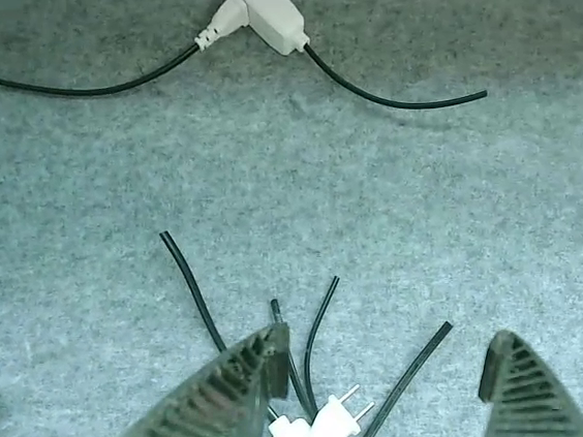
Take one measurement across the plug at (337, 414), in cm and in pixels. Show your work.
True span: about 2.3 cm
Edges: (325, 406), (360, 430)
Span in the image = sqrt((360 - 325)^2 + (430 - 406)^2) = 42 px
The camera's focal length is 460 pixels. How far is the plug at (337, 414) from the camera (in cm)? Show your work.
Depth = focal length * true span / span in the image = 460 * 2.3 / 42 = 25.2 cm
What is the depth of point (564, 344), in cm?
30.2
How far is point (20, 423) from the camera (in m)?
0.262
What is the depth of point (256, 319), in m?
0.286
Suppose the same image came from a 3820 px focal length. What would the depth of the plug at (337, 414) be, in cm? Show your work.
Depth = focal length * true span / span in the image = 3820 * 2.3 / 42 = 209.2 cm
